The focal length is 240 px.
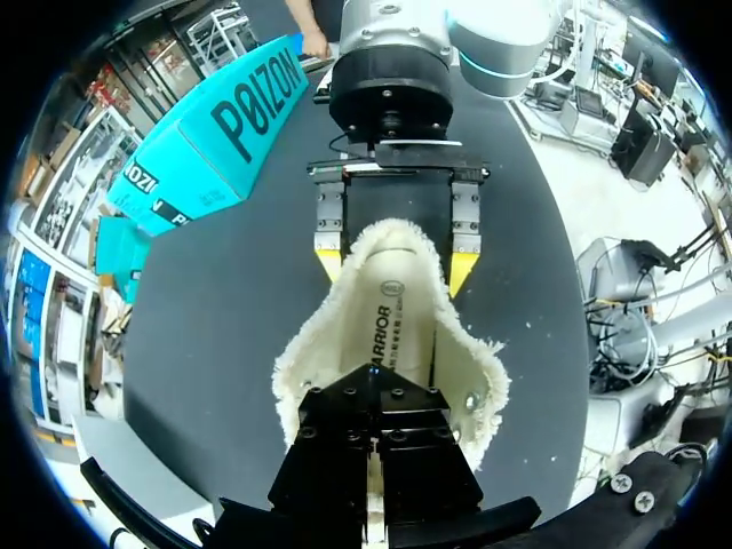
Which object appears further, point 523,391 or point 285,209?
point 285,209

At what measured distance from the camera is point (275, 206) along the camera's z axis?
0.28m

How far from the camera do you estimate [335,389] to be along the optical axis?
87 mm

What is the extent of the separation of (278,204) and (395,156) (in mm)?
184

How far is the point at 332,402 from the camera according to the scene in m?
0.08

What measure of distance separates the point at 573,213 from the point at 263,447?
57.25 inches

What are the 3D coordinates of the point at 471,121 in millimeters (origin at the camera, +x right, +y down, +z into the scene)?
(140, -226, 267)

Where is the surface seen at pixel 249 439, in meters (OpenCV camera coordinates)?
(-0.120, 0.155, 0.177)

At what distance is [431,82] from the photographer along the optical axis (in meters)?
0.09

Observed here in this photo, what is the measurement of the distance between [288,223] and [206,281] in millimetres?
136

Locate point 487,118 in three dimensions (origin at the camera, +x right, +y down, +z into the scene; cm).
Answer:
(16.9, -23.9, 26.6)

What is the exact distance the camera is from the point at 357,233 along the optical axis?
0.23m

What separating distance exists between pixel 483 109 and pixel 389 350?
37.2 cm

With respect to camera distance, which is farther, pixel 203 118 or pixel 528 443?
pixel 203 118

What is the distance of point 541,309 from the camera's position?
0.17 meters

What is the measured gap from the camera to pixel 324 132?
1.039ft

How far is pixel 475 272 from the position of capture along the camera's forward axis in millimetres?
194

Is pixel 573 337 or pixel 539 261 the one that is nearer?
pixel 573 337

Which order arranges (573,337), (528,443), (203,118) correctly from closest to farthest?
(528,443) → (573,337) → (203,118)

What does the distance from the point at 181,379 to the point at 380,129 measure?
0.34m

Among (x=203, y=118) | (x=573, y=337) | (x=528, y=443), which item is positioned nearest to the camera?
(x=528, y=443)

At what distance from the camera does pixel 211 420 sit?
0.624ft
